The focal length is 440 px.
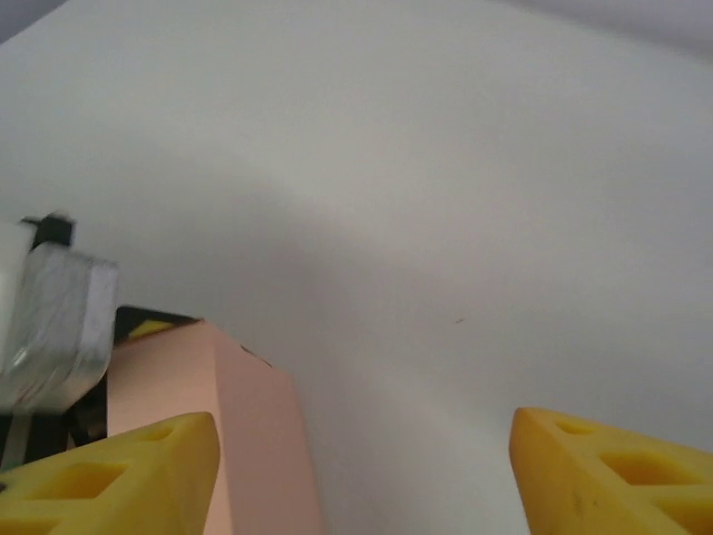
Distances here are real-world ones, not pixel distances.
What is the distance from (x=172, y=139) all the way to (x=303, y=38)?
160mm

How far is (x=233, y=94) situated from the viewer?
1.258ft

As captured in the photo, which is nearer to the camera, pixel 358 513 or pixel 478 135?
pixel 358 513

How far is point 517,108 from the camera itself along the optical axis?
342mm

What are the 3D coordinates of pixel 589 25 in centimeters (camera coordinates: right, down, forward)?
(20.5, -21.4, 38.2)

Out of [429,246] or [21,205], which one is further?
[21,205]

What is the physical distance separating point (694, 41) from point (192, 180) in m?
0.42

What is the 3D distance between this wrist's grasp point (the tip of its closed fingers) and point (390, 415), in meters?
0.15

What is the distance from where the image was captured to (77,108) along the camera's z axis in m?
0.40

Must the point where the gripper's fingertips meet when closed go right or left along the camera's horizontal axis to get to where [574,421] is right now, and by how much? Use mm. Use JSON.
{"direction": "right", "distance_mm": 40}

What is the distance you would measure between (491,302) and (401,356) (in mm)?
65

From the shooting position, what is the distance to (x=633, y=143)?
0.32 metres

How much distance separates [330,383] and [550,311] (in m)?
0.14

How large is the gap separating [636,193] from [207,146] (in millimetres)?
323

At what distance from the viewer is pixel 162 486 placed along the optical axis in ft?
0.23

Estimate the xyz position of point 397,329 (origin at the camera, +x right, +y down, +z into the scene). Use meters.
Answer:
(0.023, 0.038, 0.264)

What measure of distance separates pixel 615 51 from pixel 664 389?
28.4 centimetres

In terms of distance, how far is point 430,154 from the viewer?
1.075 feet

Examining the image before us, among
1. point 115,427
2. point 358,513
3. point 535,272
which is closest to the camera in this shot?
point 115,427

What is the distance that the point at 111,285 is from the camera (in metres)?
0.14

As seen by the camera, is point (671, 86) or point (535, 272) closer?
point (535, 272)

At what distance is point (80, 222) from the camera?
330mm

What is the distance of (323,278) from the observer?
0.940 ft

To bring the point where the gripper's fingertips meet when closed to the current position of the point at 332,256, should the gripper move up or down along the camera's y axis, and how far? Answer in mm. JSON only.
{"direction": "up", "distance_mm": 42}

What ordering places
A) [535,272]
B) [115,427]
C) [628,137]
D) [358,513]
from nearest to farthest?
[115,427]
[358,513]
[535,272]
[628,137]

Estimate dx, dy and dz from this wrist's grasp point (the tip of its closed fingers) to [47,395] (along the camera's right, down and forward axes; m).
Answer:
(-0.094, 0.003, 0.035)

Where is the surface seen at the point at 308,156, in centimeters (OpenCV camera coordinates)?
(-4.0, -8.5, 33.9)
